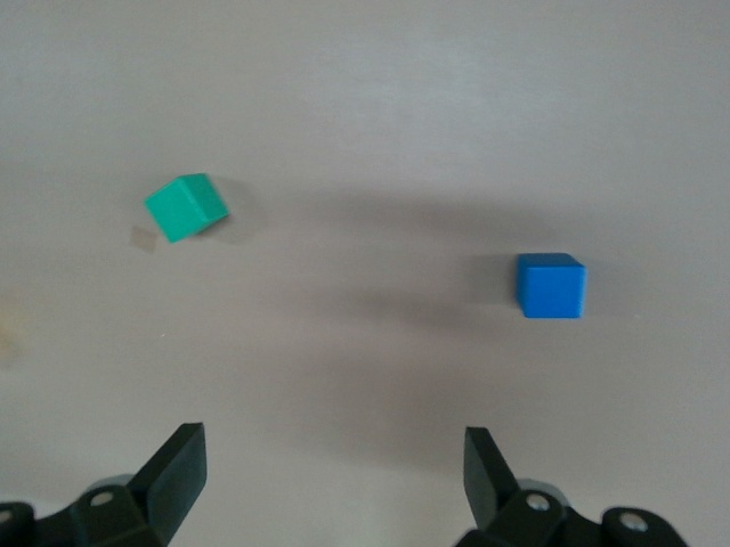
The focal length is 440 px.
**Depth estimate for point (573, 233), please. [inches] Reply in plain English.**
The distance between the lens and point (573, 233) is 16.6 in.

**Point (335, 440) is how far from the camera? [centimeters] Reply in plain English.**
Point (335, 440) appears at a camera distance of 52.8 cm.

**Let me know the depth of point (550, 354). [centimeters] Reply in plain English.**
In this image, the depth of point (550, 354) is roughly 45.9 cm.

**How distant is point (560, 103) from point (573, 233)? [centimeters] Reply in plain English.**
The direct distance between point (573, 233) and point (560, 103) works out to 12.0 cm.

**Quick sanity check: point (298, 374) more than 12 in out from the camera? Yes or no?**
Yes.

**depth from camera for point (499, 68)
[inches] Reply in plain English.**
The estimated depth of point (499, 68) from the camera is 15.3 in.

